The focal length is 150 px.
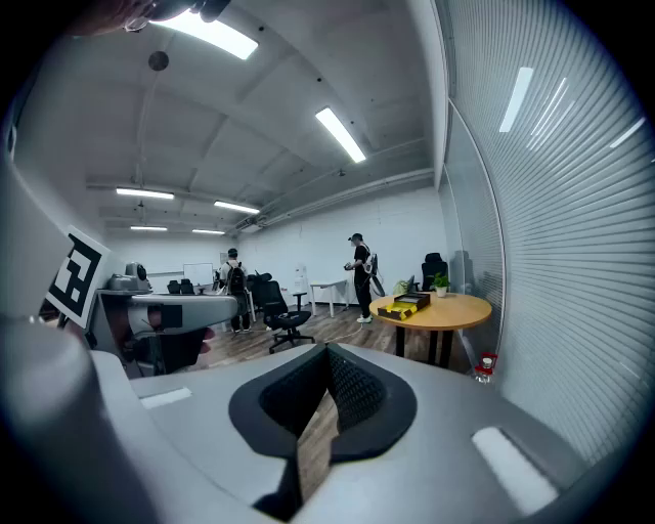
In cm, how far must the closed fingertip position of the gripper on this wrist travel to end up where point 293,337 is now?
228.1

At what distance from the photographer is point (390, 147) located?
2215 mm

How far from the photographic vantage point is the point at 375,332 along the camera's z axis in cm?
232.5

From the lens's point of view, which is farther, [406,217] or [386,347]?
[406,217]

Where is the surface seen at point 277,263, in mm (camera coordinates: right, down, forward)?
(-1802, -3, 5483)

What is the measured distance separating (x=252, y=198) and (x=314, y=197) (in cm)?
228.6

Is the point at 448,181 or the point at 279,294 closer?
the point at 448,181

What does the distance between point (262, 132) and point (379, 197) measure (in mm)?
2899

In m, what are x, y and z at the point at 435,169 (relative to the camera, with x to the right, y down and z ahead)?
(1.965, -1.717, 2.223)

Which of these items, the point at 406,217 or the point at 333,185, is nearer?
the point at 406,217

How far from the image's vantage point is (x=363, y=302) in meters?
2.837

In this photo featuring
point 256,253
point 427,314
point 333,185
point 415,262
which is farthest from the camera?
point 256,253

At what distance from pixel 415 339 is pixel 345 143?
10.085 feet

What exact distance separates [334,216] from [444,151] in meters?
3.072

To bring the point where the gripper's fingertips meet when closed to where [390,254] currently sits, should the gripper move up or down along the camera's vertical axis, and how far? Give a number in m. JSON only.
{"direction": "up", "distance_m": 0.266}

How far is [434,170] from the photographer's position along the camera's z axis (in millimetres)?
2315

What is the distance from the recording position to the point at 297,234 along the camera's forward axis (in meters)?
4.941

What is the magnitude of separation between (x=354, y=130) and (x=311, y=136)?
0.879 metres

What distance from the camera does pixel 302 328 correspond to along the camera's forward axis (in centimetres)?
277.2

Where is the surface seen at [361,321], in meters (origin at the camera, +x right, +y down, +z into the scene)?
(0.652, 1.106, 2.799)

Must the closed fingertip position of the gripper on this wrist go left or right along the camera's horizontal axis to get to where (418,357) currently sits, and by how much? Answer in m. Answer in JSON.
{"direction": "right", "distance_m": 1.098}

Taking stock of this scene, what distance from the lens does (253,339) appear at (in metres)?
2.429

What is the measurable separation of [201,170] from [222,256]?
411.1 cm

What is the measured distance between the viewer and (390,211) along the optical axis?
3.354m

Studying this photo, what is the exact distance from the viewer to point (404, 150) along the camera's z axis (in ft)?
8.478

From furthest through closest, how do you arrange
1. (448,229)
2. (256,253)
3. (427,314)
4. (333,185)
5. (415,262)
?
(256,253) → (333,185) → (415,262) → (448,229) → (427,314)

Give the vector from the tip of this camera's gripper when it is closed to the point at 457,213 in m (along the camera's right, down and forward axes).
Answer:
(1.663, -0.692, 1.465)
